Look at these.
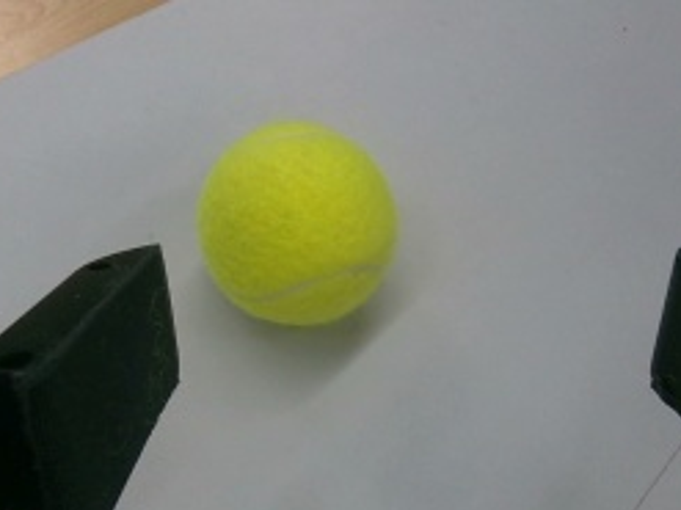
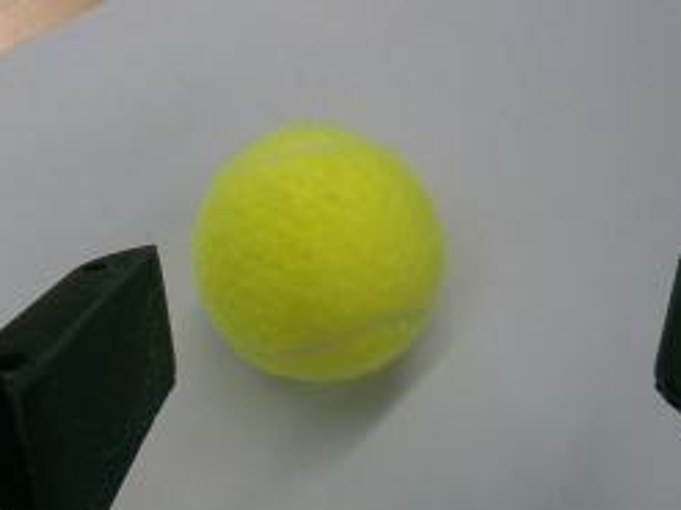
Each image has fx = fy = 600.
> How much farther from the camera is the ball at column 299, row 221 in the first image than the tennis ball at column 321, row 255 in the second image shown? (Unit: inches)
1.6 inches
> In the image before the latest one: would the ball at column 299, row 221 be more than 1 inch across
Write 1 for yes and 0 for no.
1
